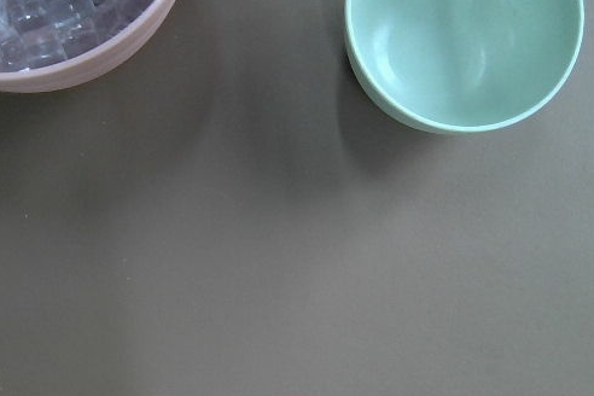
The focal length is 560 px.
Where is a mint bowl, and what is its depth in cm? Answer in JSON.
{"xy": [464, 54], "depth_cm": 35.7}
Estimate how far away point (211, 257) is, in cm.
35.6
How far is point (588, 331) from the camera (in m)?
0.37
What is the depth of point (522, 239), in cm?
36.5
